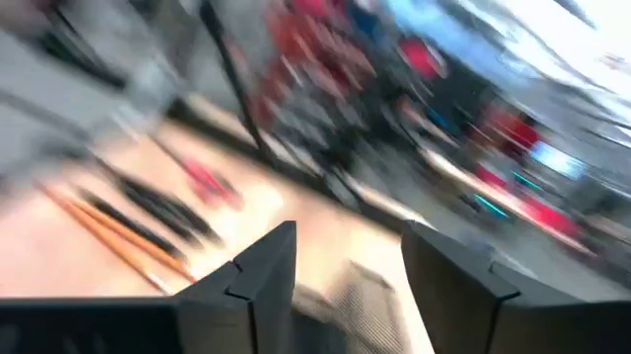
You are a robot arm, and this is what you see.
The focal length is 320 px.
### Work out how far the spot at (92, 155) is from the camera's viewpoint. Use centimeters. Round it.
42cm

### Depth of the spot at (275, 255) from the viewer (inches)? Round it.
3in

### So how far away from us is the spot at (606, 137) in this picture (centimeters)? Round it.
241cm

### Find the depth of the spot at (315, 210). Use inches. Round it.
24in

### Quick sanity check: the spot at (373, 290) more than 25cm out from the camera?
yes

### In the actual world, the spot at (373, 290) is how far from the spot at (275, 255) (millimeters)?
384mm

